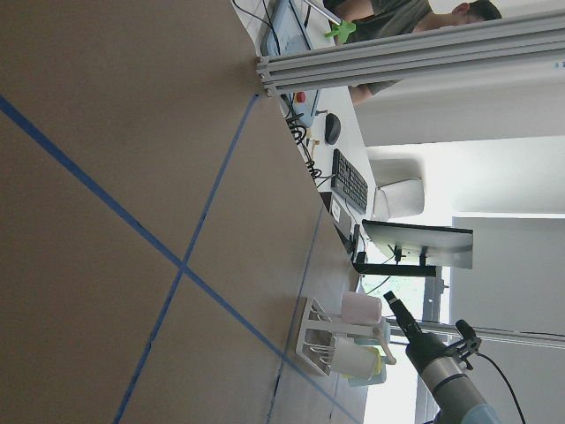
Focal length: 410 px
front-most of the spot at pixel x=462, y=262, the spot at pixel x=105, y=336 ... the spot at pixel x=105, y=336
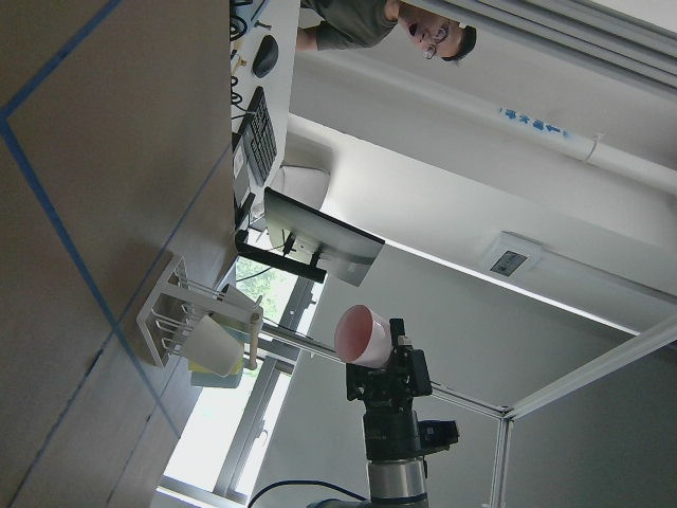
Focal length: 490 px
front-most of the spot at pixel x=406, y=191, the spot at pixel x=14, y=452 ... the spot at pixel x=14, y=452
